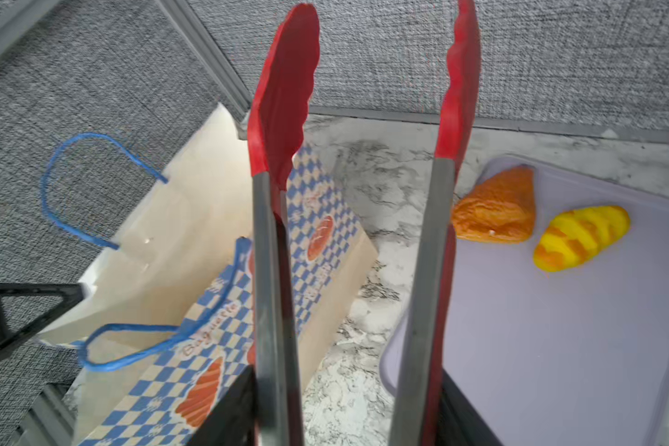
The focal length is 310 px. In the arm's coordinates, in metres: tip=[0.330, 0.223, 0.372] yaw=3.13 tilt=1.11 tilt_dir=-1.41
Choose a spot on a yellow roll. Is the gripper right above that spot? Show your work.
Yellow roll: pixel (581, 236)
Going straight down, the gripper lands at: (444, 429)
Gap right in the image ≈ 0.200 m
Gap up in the image ≈ 0.182 m
Image right, in the arm's axes = (cos(yaw), sin(yaw)) = (cos(3.13), sin(3.13)) = (-1.000, 0.012)
Image up, in the arm's axes = (-sin(yaw), cos(yaw)) = (-0.012, -1.000)
Move = gap right × image right + gap up × image up = 0.200 × (-1.000, 0.012) + 0.182 × (-0.012, -1.000) = (-0.202, -0.180) m
Target = tip + move = (0.330, 0.223) + (-0.202, -0.180) = (0.128, 0.043) m
Distance to move = √((-0.202)² + (-0.180)²) = 0.271 m
Lined up (within 0.02 m)? 0.271 ≥ 0.02, so no
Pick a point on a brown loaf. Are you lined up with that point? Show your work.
Brown loaf: pixel (496, 211)
Going straight down, the gripper lands at: (444, 429)
Gap right in the image ≈ 0.115 m
Gap up in the image ≈ 0.233 m
Image right, in the arm's axes = (cos(yaw), sin(yaw)) = (cos(3.13), sin(3.13)) = (-1.000, 0.012)
Image up, in the arm's axes = (-sin(yaw), cos(yaw)) = (-0.012, -1.000)
Move = gap right × image right + gap up × image up = 0.115 × (-1.000, 0.012) + 0.233 × (-0.012, -1.000) = (-0.118, -0.232) m
Target = tip + move = (0.330, 0.223) + (-0.118, -0.232) = (0.212, -0.009) m
Distance to move = √((-0.118)² + (-0.232)²) = 0.260 m
Lined up (within 0.02 m)? 0.260 ≥ 0.02, so no
